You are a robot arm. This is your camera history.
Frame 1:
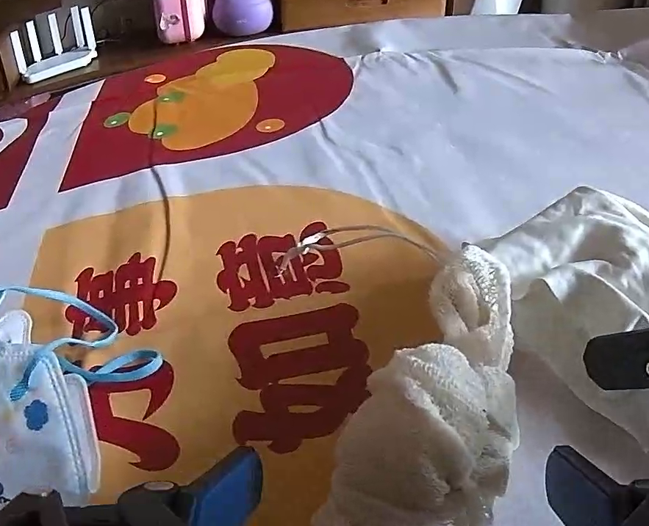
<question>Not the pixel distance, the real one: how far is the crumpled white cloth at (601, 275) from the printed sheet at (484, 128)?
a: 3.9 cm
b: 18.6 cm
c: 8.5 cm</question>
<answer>b: 18.6 cm</answer>
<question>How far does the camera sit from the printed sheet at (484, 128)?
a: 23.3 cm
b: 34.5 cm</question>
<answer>b: 34.5 cm</answer>
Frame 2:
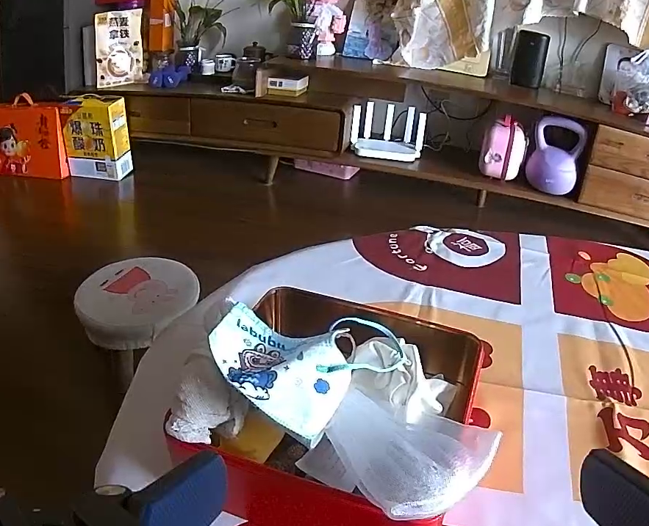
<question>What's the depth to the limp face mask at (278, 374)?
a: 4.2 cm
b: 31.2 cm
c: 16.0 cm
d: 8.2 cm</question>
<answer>b: 31.2 cm</answer>
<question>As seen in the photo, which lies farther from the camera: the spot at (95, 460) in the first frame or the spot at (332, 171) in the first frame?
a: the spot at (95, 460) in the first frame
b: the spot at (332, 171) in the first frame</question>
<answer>b: the spot at (332, 171) in the first frame</answer>
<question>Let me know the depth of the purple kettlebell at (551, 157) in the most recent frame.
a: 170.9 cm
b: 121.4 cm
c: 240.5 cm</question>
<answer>a: 170.9 cm</answer>
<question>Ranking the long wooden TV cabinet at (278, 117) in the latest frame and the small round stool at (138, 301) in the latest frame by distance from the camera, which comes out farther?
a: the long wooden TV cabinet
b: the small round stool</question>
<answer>a: the long wooden TV cabinet</answer>
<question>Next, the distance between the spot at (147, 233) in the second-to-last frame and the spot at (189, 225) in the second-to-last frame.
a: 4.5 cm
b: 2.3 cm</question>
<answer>b: 2.3 cm</answer>
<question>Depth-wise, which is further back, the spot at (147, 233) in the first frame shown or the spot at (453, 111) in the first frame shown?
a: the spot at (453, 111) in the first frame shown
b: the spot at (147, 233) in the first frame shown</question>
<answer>a: the spot at (453, 111) in the first frame shown</answer>
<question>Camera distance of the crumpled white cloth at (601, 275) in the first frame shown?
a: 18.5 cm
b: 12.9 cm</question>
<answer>a: 18.5 cm</answer>
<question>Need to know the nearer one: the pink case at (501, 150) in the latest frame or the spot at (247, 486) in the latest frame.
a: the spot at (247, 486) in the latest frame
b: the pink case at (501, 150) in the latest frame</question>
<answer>a: the spot at (247, 486) in the latest frame</answer>
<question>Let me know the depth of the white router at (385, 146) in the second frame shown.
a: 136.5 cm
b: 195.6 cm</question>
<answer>b: 195.6 cm</answer>
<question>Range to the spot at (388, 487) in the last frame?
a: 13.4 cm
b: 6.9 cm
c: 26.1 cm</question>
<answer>c: 26.1 cm</answer>
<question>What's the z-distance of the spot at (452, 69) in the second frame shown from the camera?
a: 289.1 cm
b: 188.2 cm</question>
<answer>b: 188.2 cm</answer>
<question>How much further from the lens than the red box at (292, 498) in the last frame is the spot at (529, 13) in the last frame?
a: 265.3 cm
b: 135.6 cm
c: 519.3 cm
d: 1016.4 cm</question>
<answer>b: 135.6 cm</answer>
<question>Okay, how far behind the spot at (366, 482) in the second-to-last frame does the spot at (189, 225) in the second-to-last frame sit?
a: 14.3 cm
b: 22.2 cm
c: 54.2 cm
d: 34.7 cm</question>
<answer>a: 14.3 cm</answer>
